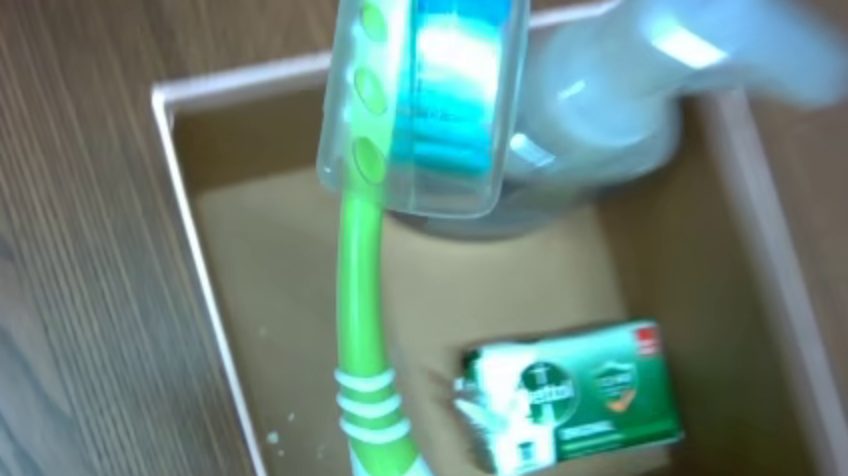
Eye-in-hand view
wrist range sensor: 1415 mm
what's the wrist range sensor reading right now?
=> the wrist range sensor reads 1415 mm.
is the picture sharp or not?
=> not very, it's blurry in places
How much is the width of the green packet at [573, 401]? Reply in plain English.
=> The breadth of the green packet at [573, 401] is about 5.3 centimeters.
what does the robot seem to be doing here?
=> it seems to be picking up or putting down toiletries in an open box.
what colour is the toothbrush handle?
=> the toothbrush handle is bright green with some white on it.
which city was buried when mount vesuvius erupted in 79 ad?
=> pompeii was buried by the eruption, along with nearby towns like herculaneum.
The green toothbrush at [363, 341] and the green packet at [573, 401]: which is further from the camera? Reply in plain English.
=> Of the green toothbrush at [363, 341] and the green packet at [573, 401], the one sitting further away is the green packet.
